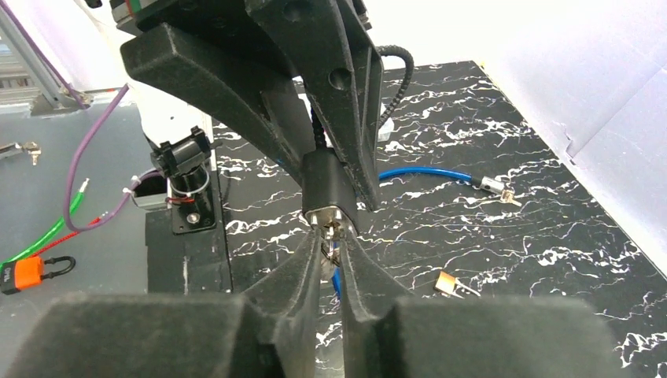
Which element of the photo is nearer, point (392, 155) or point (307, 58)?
point (307, 58)

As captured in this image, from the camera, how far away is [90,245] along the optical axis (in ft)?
1.753

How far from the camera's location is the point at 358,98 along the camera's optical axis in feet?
0.520

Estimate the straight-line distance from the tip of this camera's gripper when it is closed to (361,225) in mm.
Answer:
449

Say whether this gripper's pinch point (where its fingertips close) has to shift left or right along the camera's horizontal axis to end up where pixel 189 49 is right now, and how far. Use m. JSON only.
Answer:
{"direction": "left", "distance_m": 0.044}

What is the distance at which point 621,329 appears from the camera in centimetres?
3.2

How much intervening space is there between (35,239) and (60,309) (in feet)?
2.209

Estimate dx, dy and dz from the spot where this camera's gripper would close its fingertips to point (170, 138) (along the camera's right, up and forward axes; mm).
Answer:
(-226, 95, 324)

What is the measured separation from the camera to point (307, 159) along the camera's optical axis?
153 millimetres

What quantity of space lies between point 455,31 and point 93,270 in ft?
3.074

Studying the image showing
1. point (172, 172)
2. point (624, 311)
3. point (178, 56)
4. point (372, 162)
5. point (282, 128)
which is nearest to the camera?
point (178, 56)

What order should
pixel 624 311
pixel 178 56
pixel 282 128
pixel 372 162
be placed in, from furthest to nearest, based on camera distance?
pixel 624 311
pixel 372 162
pixel 282 128
pixel 178 56

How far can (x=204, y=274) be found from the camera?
52.2 cm

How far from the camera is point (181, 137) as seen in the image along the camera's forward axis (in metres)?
0.484

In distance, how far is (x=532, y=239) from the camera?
23.82 inches

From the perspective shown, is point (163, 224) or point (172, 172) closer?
point (172, 172)

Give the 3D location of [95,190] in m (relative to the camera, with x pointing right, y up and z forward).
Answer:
(-0.419, 0.003, 0.594)

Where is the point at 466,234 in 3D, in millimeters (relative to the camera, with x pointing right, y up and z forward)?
(234, -73, 600)

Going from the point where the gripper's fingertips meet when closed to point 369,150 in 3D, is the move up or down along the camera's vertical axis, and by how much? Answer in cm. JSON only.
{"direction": "up", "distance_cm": 4.1}

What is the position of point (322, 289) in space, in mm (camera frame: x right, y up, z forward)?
(-17, -148, 522)

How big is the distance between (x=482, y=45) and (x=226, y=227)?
826 millimetres

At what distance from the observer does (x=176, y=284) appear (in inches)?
20.01

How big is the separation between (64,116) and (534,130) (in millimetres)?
1020

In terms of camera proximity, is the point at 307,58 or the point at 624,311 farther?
the point at 624,311

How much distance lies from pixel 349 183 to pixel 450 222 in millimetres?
501

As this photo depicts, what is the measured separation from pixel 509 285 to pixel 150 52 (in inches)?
23.33

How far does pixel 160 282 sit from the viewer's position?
509mm
